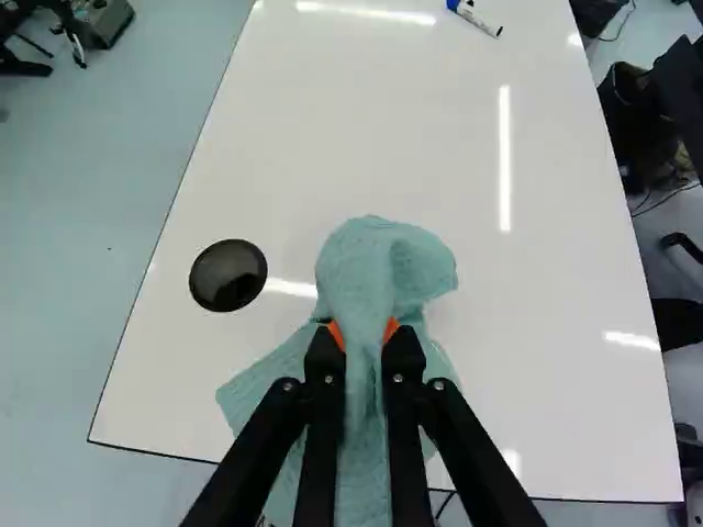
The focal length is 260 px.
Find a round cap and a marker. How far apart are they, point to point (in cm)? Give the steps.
Round cap: pixel (227, 275), depth ≈ 30.5 cm
Marker: pixel (475, 18), depth ≈ 44.8 cm
Offset in the image plane ≈ 57.4 cm
Depth offset = 44.8 − 30.5 = 14.3 cm
Straight-line distance = √(offset in the image plane² + depth offset²) = √(57.4² + 14.3²) = 59.2 cm
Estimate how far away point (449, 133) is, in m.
0.380
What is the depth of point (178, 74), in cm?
144.2
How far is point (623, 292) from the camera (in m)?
0.310
